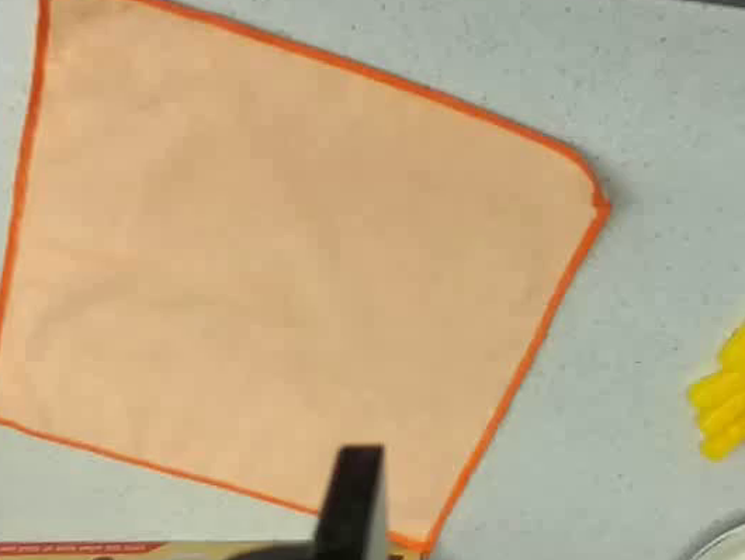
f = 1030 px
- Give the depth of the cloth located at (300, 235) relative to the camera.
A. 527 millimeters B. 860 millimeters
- A
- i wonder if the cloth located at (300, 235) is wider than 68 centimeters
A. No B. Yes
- A
